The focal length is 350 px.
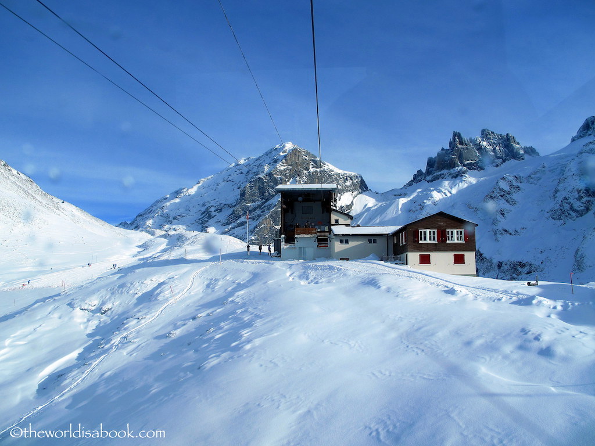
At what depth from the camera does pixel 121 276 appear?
1369 inches

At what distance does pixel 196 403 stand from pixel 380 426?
14.9 ft

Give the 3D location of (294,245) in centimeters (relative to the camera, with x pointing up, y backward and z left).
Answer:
(-287, -4372, 40)

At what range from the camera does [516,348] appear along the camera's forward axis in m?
9.16

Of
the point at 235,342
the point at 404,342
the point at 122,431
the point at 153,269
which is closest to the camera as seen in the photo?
the point at 122,431

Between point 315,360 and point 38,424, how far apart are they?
8909mm

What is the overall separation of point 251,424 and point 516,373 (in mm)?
6023

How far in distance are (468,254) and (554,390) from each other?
31826mm

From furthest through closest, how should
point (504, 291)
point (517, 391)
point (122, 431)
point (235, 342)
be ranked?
1. point (504, 291)
2. point (235, 342)
3. point (122, 431)
4. point (517, 391)

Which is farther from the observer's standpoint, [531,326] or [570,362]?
[531,326]

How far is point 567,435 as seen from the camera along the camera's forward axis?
554cm

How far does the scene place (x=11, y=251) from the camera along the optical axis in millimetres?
75000

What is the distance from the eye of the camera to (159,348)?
49.5 feet

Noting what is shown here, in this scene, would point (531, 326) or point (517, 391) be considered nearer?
point (517, 391)

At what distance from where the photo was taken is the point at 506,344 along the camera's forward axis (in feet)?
31.2

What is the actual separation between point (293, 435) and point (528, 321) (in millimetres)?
8726

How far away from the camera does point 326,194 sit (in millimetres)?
54812

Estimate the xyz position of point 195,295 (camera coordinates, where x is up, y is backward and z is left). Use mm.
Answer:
(-4937, -23875, 6959)

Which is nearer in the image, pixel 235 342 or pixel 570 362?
pixel 570 362

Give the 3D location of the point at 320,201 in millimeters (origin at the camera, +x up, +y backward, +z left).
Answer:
(3346, -55188, -3621)

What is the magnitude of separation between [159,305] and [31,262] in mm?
60380

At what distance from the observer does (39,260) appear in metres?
68.3

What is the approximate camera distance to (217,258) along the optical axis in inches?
1923
